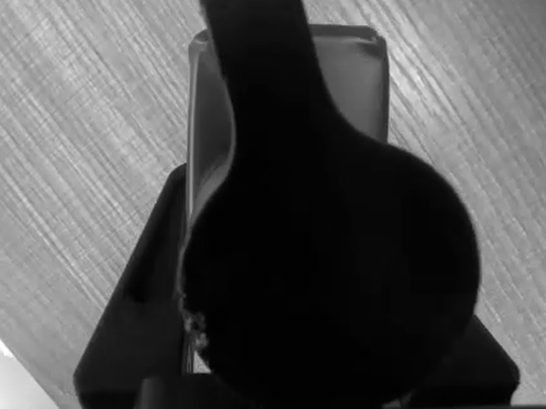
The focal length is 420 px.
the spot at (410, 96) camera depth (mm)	170
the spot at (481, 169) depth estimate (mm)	176
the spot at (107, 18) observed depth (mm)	161
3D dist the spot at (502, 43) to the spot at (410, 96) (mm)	37
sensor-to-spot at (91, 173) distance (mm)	176
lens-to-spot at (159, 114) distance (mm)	170
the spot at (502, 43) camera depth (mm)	165
